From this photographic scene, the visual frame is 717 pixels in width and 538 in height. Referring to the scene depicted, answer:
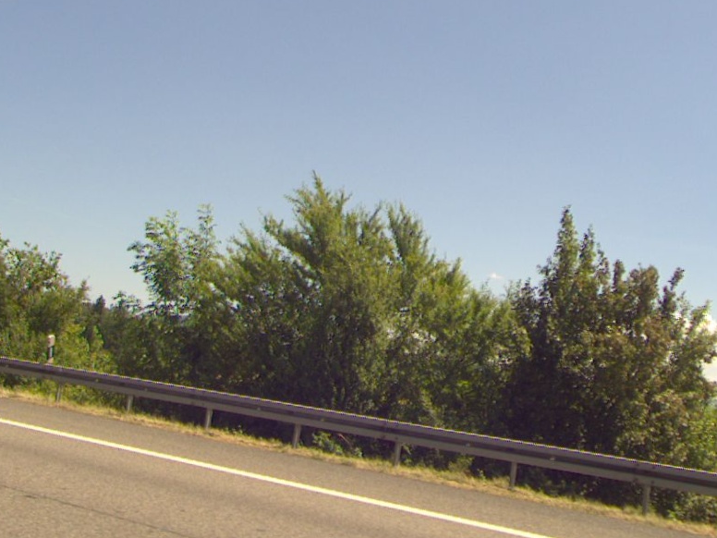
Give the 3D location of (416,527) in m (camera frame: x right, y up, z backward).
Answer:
(0.59, -2.55, -9.14)

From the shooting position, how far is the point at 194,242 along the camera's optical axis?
2142 centimetres

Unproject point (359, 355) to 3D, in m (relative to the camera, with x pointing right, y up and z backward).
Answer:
(0.04, -1.64, -17.83)

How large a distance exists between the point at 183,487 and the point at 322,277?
9355mm

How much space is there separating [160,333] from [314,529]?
1308 cm

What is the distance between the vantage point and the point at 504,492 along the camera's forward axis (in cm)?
1288

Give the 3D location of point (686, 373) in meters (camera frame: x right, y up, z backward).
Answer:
(5.87, -1.80, -16.13)

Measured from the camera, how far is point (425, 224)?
19.5 meters

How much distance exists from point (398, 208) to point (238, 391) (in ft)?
16.8

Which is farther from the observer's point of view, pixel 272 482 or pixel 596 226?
pixel 596 226

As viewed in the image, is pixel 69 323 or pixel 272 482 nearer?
pixel 272 482

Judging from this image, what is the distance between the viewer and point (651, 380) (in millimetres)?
15546

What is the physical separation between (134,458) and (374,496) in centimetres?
319

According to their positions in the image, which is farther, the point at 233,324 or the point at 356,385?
the point at 233,324

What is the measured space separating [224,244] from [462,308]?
6.49 meters

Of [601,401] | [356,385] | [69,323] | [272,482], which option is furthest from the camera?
[69,323]

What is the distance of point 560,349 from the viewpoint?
1571 centimetres

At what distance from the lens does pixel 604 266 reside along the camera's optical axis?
15990 mm

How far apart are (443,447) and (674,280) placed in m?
5.36

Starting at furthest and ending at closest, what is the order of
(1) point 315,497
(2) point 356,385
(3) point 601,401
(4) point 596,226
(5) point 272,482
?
1. (2) point 356,385
2. (4) point 596,226
3. (3) point 601,401
4. (5) point 272,482
5. (1) point 315,497

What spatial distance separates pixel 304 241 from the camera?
18.5 m

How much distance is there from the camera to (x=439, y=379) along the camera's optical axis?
64.8 feet

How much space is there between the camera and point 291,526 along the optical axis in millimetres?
8243
